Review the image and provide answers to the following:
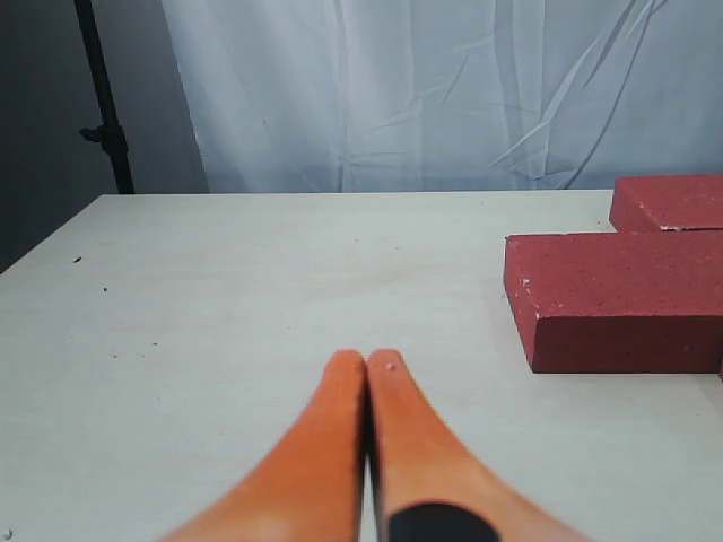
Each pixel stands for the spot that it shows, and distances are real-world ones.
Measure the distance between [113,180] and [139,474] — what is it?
22.33 inches

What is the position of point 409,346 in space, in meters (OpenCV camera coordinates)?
(0.039, 0.078, 0.430)

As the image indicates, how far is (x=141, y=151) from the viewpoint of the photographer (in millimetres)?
777

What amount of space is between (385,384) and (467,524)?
0.039 metres

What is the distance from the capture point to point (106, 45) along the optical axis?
71.4 cm

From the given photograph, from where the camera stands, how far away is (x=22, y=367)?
0.435 metres

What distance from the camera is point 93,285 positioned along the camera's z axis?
0.539 m

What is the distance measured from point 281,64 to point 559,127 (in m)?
0.348

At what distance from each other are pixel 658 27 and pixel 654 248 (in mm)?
309

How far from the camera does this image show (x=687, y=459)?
1.077ft

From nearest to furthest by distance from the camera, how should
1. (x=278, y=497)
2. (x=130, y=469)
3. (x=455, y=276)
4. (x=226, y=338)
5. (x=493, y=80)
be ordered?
(x=278, y=497)
(x=130, y=469)
(x=226, y=338)
(x=455, y=276)
(x=493, y=80)

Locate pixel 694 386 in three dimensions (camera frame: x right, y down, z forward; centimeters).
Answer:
(22.7, 9.6, 38.1)

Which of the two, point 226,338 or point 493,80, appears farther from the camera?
point 493,80

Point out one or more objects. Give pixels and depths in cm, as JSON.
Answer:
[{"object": "black stand pole", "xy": [103, 102], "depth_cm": 73.0}, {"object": "red brick", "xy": [617, 294], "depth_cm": 40.0}]

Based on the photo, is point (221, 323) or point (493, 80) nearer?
point (221, 323)

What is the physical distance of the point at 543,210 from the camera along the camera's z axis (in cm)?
63.8

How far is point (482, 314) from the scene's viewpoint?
0.464 m

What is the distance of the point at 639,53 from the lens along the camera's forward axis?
2.087 ft
